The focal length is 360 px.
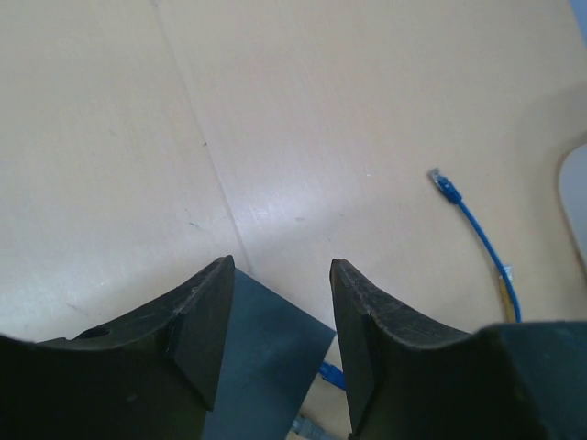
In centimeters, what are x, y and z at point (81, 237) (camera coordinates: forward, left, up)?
(24.3, 14.7, -0.9)

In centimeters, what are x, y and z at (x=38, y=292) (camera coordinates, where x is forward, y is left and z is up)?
(23.0, 16.6, -4.4)

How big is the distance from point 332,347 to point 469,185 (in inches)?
9.23

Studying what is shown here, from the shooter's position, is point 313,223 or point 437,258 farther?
point 437,258

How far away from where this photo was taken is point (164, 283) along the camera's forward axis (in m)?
0.260

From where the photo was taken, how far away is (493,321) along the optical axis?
0.377 m

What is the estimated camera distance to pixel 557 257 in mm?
431

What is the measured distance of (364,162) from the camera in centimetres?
34.2

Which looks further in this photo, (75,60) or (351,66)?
(351,66)

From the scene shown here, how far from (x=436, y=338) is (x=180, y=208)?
0.236m

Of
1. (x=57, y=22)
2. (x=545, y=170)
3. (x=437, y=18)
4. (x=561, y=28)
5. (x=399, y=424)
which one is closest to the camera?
(x=399, y=424)

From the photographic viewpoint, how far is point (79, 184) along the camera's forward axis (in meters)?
0.247

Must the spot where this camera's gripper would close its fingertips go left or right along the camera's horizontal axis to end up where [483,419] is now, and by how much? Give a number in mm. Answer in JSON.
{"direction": "right", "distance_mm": 25}

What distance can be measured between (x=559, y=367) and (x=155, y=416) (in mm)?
71

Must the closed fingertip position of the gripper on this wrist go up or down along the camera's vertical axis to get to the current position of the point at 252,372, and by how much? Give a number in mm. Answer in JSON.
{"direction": "down", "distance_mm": 88}

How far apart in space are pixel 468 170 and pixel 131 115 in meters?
0.339

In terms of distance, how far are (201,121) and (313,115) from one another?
10.2 cm

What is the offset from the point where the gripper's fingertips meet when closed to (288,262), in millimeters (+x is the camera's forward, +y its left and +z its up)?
(149, 0, -15)

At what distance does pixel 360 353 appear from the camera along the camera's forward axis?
8.5cm

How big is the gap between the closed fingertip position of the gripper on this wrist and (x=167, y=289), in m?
0.144

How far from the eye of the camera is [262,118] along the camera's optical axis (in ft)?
1.011

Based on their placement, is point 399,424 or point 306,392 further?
point 306,392

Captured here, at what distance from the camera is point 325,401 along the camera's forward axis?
0.963 feet

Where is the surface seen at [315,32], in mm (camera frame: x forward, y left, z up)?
(342, -18, 185)

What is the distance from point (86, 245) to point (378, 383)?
23.7 cm

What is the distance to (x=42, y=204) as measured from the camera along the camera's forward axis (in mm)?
237

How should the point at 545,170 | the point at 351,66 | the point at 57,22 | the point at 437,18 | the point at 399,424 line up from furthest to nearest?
1. the point at 545,170
2. the point at 437,18
3. the point at 351,66
4. the point at 57,22
5. the point at 399,424
